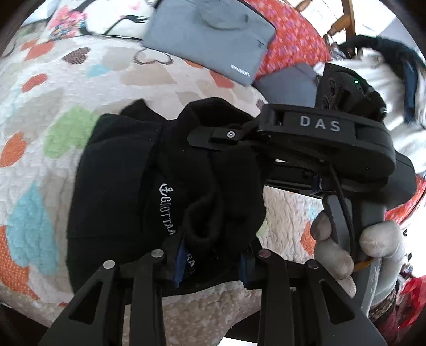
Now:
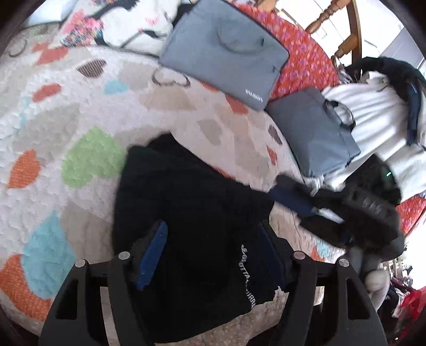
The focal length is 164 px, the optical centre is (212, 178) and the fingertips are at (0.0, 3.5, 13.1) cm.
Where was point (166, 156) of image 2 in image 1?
[133, 119]
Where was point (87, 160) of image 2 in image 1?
[67, 133]
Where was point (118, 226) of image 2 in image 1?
[79, 185]
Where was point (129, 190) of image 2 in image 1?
[91, 152]
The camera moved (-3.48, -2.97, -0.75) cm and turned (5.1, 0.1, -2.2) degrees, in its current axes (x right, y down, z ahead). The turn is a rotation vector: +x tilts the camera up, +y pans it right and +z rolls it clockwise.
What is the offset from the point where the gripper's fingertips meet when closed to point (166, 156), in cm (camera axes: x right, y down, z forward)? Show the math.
Same point in image 1: (133, 119)
Lens distortion: too large to triangulate
Depth by eye ~ 18.0 cm
Right of the camera = (x - centre x) * depth / focal length = (166 - 212) * 18.0 / 164 = -5.0 cm
Down from the camera = (y - centre y) * depth / focal length = (156 - 178) * 18.0 / 164 = -2.4 cm
Offset = (right, down, depth) - fingertips = (-5.0, -2.4, 18.0) - (0.0, 3.5, 13.1) = (-5.0, -5.9, 4.9) cm
Between the fingers? no
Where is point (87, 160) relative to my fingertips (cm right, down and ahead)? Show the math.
Same point in image 1: (67, 133)
Lens distortion: too large to triangulate
Depth by eye ~ 15.8 cm
Right of the camera ~ -15.2 cm
Down from the camera ~ -2.3 cm
Offset = (right, down, depth) - fingertips = (-15.2, -2.3, 15.8) - (0.0, 3.5, 13.1) = (-15.2, -5.8, 2.7) cm
Between the fingers? no
